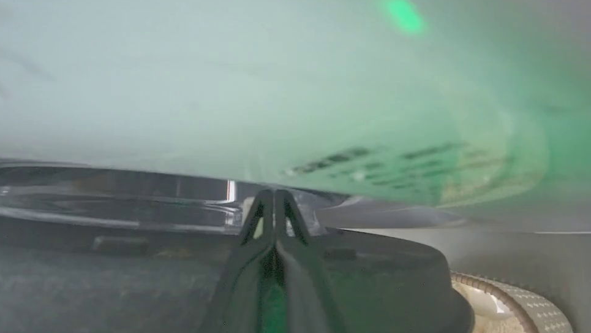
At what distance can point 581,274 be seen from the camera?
376mm

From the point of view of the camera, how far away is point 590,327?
0.363 meters

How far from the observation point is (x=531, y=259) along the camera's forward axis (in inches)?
15.10

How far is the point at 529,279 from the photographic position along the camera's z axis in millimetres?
387
